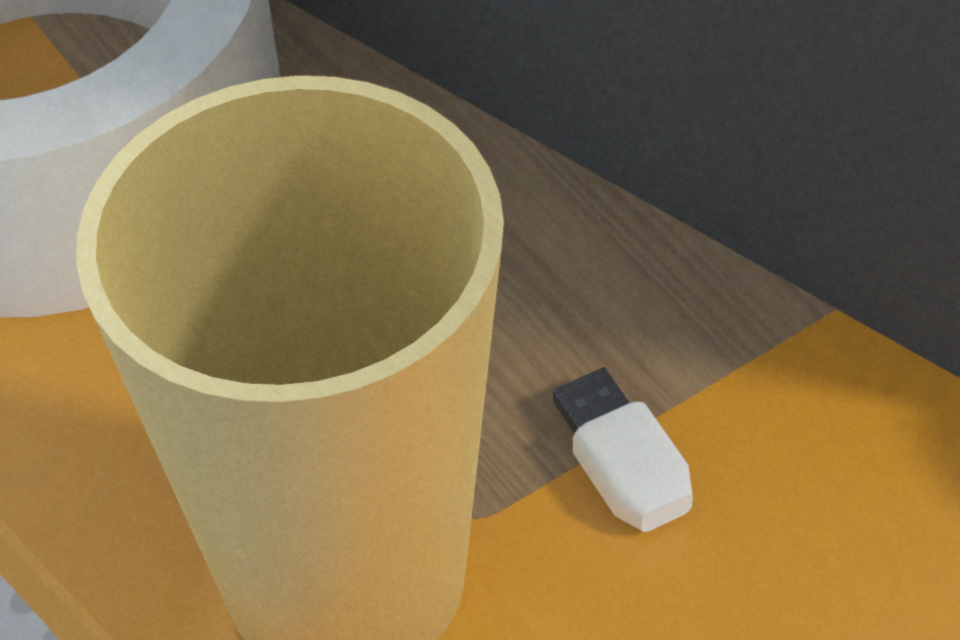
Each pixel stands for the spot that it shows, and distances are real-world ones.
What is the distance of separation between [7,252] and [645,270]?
0.13 metres

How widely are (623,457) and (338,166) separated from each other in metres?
0.09

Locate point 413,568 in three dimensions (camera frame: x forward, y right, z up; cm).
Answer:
(36.5, -1.1, -4.3)

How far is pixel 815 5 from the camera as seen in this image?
387 mm

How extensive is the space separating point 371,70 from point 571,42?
0.213ft

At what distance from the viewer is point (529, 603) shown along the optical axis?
0.40m

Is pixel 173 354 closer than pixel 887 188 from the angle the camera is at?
Yes

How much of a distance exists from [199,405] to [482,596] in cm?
10.8

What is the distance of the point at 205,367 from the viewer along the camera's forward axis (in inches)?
14.81

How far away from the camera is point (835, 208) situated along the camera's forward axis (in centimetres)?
42.2

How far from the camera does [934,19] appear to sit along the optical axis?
37.0cm

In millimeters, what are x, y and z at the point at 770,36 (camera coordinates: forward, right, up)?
(401, 55, 53)

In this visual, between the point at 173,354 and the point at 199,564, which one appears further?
the point at 199,564

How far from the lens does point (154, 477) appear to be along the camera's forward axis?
1.387 feet

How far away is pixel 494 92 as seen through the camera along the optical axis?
0.47 meters

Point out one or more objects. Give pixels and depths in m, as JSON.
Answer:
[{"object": "cup", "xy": [304, 290], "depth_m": 0.379}]

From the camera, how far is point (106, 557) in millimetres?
412

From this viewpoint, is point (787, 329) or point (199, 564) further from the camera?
point (787, 329)
